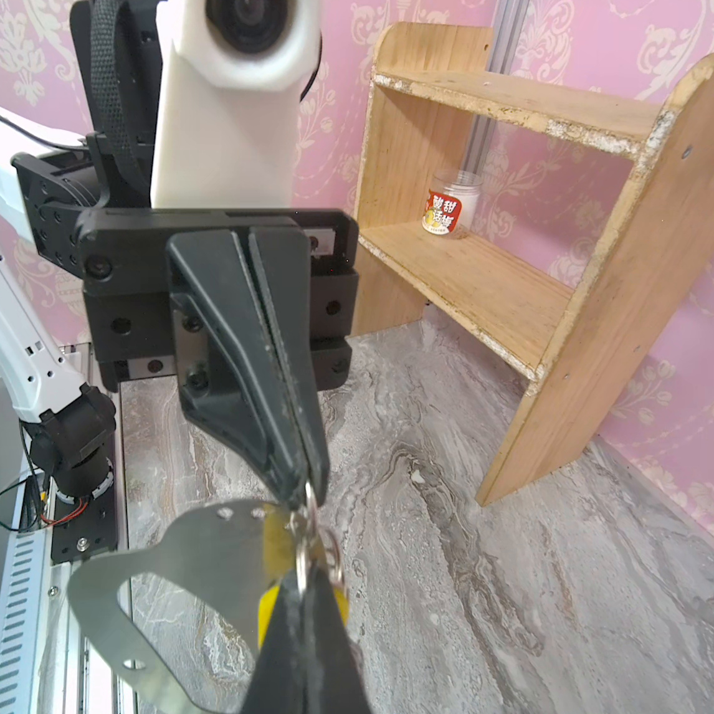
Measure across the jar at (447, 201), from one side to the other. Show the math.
True size ≈ 7.7 cm
Edge pixels: (428, 197), (474, 208)
Size in the image = √((474 − 428)² + (208 − 197)²) = 47 px
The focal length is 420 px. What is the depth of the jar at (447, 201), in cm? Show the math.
Distance from the camera = focal length × true size ÷ size in the image = 420 × 7.7 ÷ 47 = 68.8 cm
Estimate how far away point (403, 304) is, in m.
0.864
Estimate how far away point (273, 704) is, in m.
0.061
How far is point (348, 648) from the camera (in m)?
0.070
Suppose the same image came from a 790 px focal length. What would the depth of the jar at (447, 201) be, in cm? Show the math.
Distance from the camera = focal length × true size ÷ size in the image = 790 × 7.7 ÷ 47 = 129.4 cm
